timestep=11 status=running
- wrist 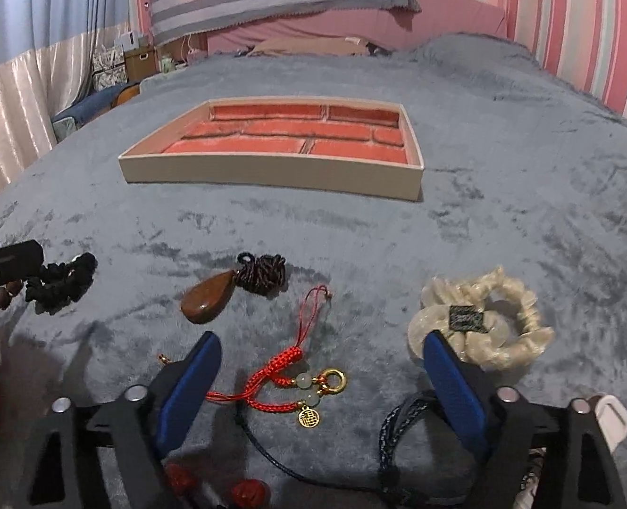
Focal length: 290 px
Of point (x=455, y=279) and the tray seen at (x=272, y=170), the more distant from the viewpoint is the tray seen at (x=272, y=170).
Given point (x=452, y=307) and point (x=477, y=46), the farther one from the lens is point (x=477, y=46).
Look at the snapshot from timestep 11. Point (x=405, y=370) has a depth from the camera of 0.141 meters.
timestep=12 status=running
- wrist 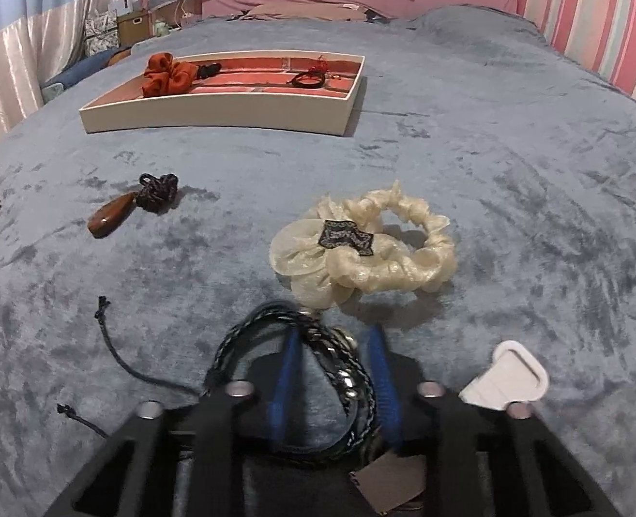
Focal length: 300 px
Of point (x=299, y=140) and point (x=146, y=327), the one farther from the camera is point (x=299, y=140).
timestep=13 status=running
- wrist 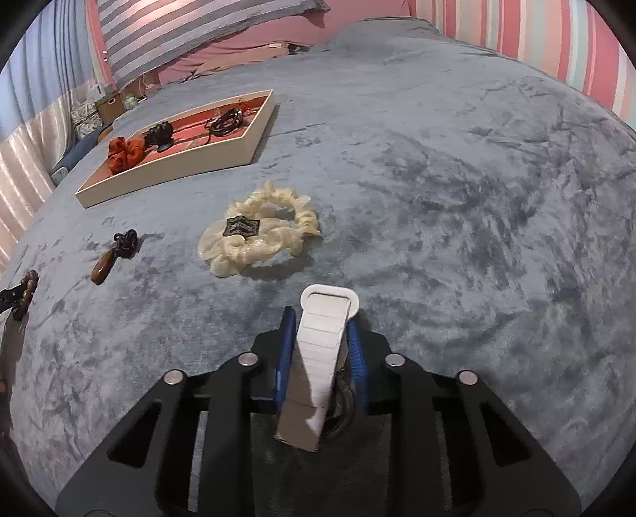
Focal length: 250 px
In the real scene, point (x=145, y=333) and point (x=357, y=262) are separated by 0.157 meters, point to point.
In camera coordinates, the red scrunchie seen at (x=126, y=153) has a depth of 0.305 meters.
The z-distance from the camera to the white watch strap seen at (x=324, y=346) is 0.102 meters.
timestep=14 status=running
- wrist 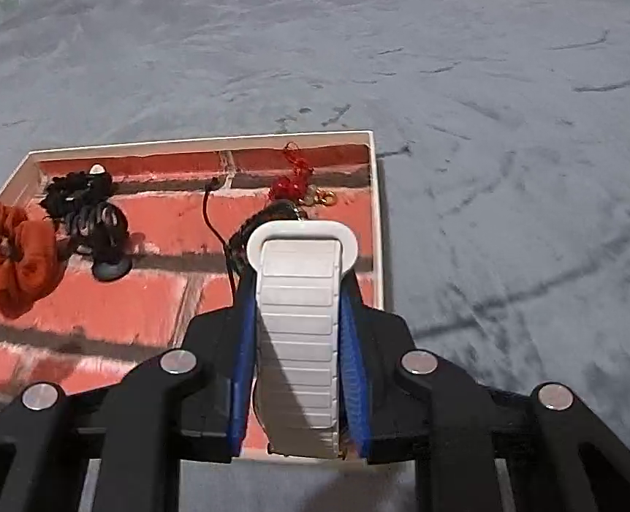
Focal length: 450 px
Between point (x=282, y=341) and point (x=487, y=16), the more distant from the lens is point (x=487, y=16).
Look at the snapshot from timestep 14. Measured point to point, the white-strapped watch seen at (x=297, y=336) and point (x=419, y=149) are 0.292 meters apart.
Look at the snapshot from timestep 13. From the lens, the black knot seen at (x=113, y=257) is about 0.175 meters away.
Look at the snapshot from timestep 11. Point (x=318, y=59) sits 1.066 meters from the camera.
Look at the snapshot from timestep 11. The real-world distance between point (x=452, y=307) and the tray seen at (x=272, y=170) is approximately 0.188 meters.
